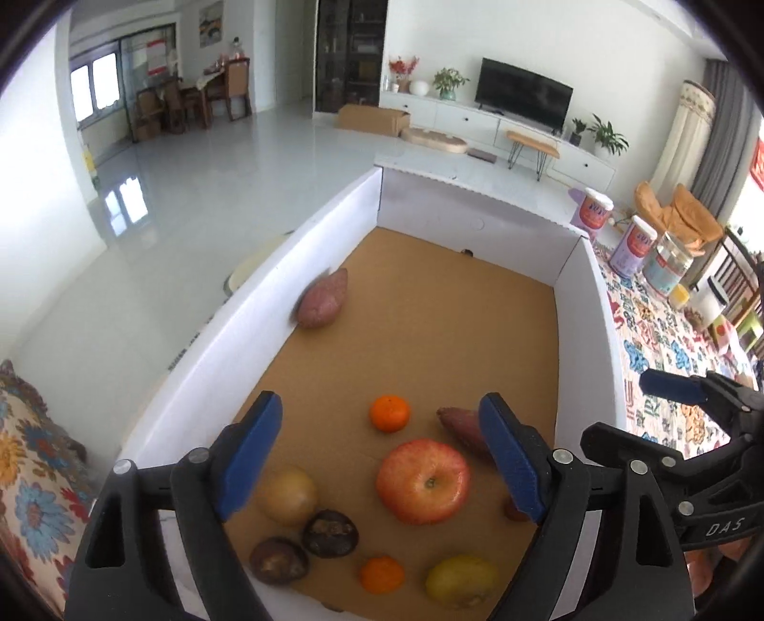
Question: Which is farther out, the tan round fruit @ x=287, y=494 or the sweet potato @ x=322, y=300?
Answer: I'd go with the sweet potato.

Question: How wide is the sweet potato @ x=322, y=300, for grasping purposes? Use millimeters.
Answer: Around 38 millimeters, I'd say.

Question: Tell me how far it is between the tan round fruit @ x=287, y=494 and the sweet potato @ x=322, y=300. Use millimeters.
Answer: About 179 millimeters apart.

